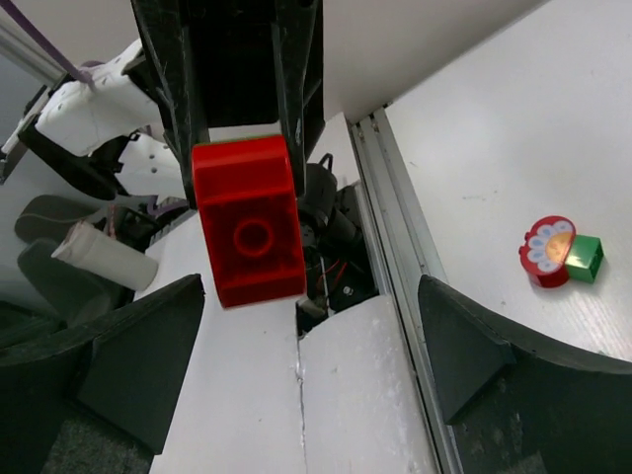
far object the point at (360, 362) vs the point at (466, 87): the point at (466, 87)
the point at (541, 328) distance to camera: 0.355 metres
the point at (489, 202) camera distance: 0.453 metres
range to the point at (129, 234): 2.587 metres
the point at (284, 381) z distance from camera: 0.508 metres
